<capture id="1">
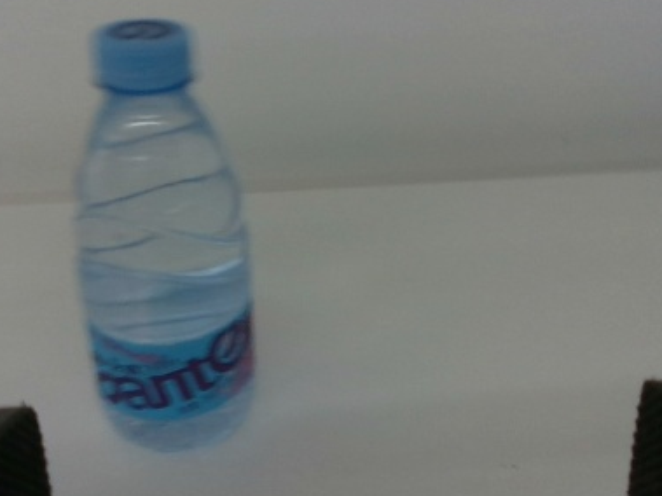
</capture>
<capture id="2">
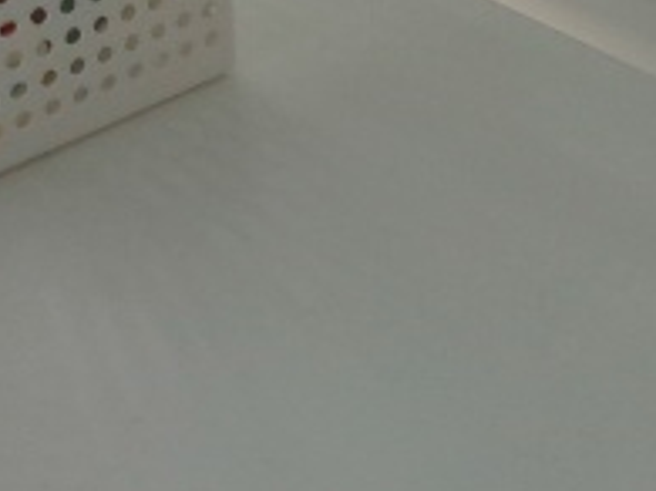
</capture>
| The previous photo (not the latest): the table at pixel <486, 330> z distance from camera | 39.9 cm. |
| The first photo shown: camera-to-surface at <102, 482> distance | 30.2 cm. |
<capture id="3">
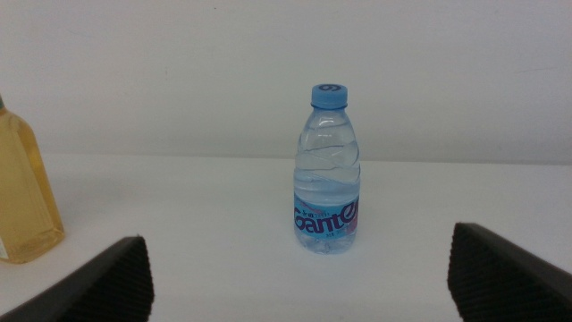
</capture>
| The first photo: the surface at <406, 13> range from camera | 52.5 cm. |
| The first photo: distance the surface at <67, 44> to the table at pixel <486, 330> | 31.7 cm. |
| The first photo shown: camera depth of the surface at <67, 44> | 50.2 cm. |
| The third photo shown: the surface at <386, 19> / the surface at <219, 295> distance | 42.3 cm. |
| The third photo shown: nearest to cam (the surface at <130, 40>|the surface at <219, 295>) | The surface at <219, 295>. |
